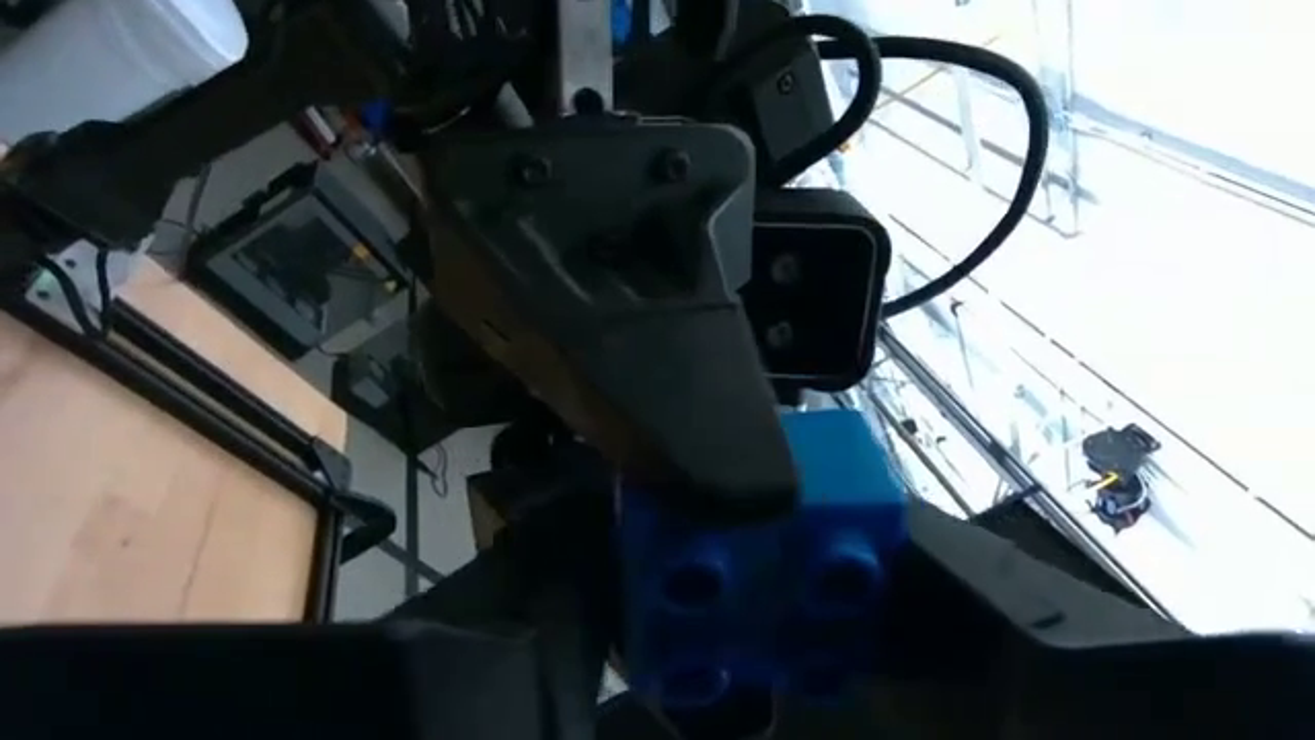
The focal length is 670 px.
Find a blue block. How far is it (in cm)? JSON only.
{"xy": [750, 597], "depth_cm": 7.9}
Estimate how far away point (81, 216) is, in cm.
50.1
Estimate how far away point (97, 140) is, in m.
0.468
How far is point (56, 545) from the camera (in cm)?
46.6
